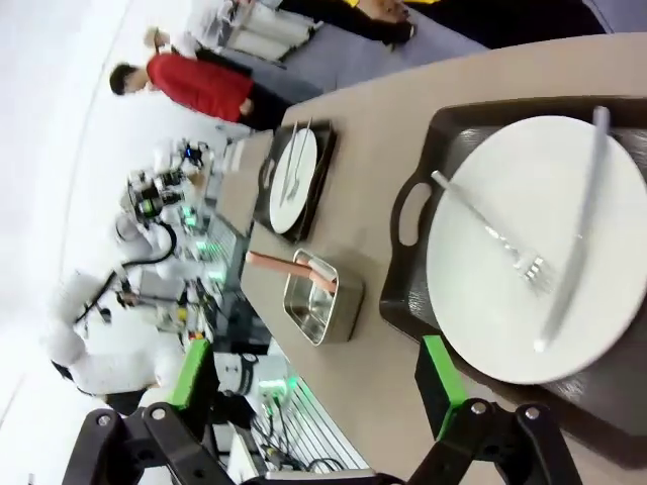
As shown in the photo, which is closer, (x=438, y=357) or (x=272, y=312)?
(x=438, y=357)

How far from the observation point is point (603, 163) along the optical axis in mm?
249

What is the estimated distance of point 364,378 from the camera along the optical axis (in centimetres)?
52.0

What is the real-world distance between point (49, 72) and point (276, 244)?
4114 millimetres

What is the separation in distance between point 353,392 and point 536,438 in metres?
0.490

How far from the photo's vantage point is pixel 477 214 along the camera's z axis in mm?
377

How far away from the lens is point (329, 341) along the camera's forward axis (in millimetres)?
550

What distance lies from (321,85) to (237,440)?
3026 millimetres

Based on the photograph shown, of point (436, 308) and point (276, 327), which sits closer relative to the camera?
point (436, 308)

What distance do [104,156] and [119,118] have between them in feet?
1.522

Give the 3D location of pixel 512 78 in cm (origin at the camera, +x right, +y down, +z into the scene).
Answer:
(22.6, -20.7, 36.9)

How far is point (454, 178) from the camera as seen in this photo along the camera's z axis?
16.14 inches

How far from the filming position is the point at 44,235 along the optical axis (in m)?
3.477

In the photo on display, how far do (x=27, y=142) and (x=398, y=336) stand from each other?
4563 mm

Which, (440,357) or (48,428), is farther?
(48,428)

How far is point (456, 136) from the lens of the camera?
1.454ft

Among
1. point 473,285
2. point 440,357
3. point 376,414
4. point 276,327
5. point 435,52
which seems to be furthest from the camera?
point 435,52

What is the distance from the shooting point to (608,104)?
0.781 ft

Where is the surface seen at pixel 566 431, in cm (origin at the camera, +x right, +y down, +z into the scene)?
(20.8, 15.7, 23.8)

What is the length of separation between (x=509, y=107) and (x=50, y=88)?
457.3 cm

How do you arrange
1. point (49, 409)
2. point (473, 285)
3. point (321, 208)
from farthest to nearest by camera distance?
point (49, 409) → point (321, 208) → point (473, 285)

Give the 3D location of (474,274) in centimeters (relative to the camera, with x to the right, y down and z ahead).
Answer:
(16.1, 2.7, 37.0)

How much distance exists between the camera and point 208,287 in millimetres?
2142
